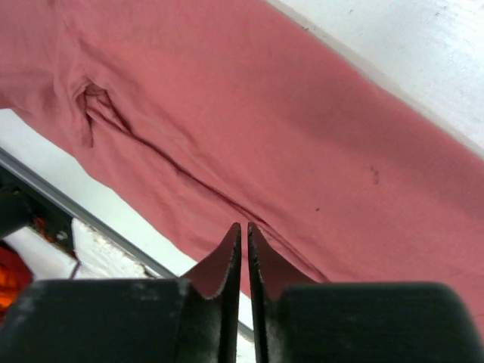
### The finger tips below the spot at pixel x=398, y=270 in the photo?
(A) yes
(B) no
B

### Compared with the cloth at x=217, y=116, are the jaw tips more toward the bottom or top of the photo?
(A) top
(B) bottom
B

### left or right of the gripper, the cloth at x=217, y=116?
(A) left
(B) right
A

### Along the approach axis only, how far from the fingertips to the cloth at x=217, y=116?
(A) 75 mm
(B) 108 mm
B

